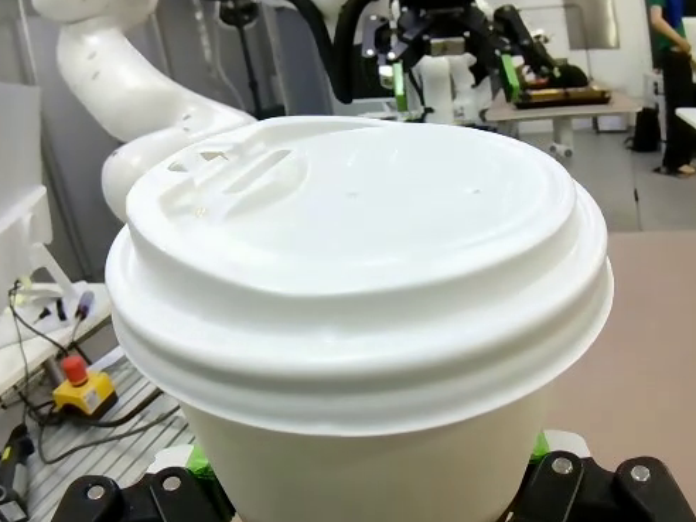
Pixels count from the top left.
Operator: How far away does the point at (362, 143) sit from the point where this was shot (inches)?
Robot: 4.1 in
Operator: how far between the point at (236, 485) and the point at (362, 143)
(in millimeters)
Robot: 71 mm
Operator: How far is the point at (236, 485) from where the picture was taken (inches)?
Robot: 3.4 in
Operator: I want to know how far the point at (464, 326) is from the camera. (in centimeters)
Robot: 6.0 cm
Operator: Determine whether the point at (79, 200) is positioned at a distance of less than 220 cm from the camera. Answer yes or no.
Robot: No
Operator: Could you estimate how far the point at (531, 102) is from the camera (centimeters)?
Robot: 178.8 cm
